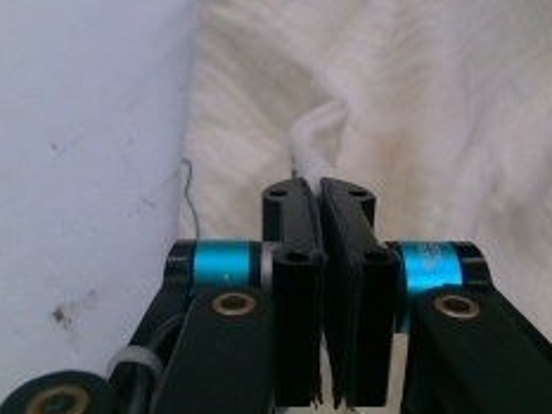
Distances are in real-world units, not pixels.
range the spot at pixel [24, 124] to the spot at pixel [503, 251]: 16.0 cm
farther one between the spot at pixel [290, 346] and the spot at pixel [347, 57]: The spot at pixel [347, 57]
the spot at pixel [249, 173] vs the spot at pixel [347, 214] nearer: The spot at pixel [347, 214]
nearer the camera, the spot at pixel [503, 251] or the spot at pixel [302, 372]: The spot at pixel [302, 372]
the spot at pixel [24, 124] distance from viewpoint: 17.2 cm
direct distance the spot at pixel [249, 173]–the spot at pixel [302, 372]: 9.1 cm
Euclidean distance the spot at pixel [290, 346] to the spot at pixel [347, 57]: 14.2 cm
